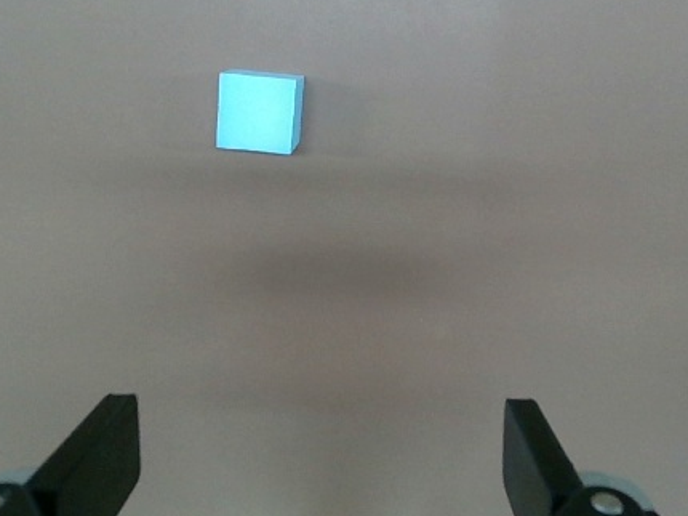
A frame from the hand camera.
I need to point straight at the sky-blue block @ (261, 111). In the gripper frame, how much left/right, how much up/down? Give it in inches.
left: 2.7, up: 3.3
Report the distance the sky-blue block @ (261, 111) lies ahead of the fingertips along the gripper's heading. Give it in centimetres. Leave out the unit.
32.6
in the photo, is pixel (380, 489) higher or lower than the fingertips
lower
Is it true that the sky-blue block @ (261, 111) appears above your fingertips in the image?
yes
